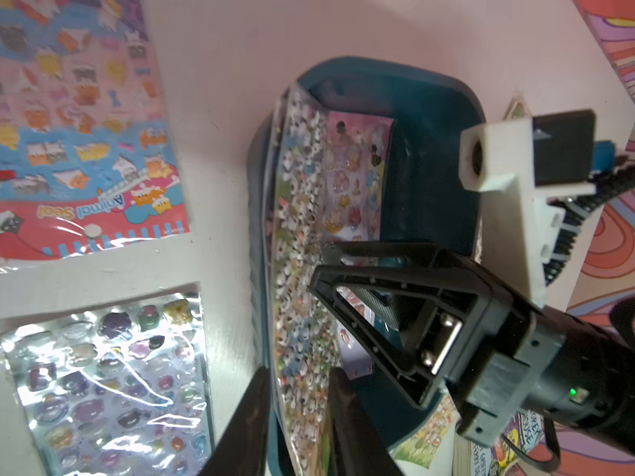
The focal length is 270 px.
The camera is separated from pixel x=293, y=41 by 6.6 inches.
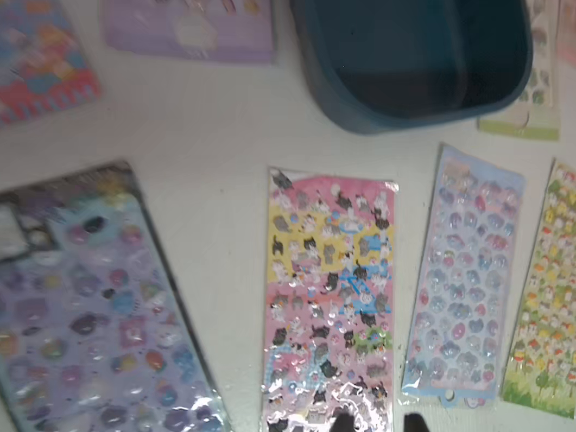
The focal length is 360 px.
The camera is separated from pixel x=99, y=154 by 9.7 inches.
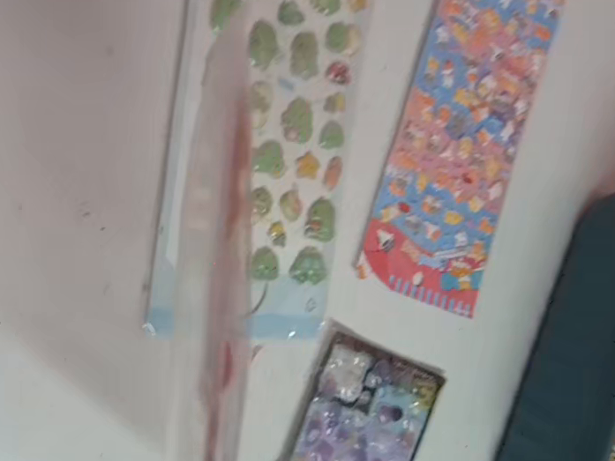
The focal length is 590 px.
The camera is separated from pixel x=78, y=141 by 8.8 inches.
